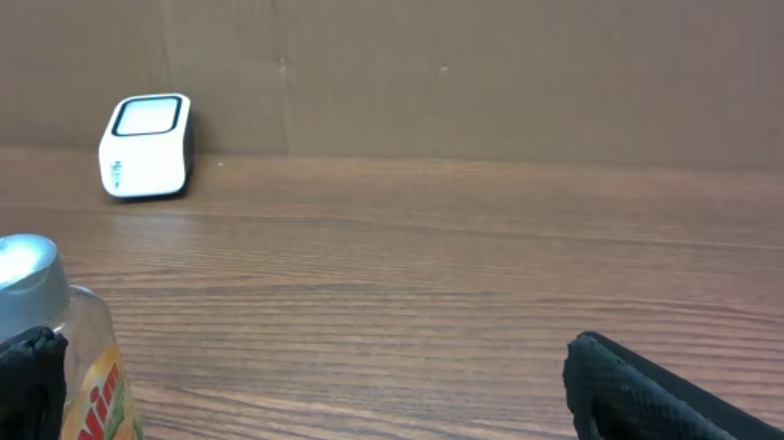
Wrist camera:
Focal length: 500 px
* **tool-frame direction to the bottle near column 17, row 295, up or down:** down
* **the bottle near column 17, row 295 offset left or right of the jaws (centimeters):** left: 10.3
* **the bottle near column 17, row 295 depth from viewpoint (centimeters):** 16.6
